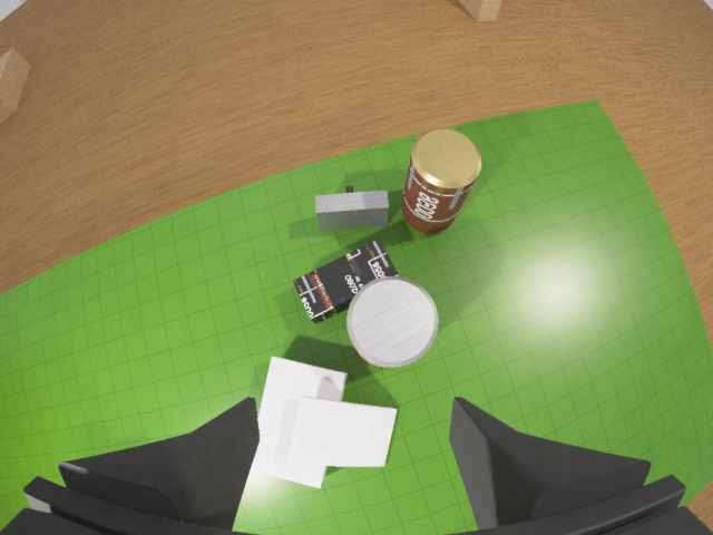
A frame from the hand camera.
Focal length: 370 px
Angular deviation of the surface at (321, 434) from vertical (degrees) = 53°
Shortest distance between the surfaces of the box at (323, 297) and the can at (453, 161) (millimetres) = 48 millimetres
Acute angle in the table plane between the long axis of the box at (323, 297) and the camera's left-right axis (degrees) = 27°
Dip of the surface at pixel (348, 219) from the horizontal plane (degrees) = 90°
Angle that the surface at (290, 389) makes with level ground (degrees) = 0°
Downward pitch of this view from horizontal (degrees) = 74°
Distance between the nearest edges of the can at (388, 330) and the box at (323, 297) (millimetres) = 6 millimetres
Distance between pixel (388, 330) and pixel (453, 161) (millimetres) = 160 millimetres
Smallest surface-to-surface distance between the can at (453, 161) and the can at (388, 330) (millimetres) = 85 millimetres
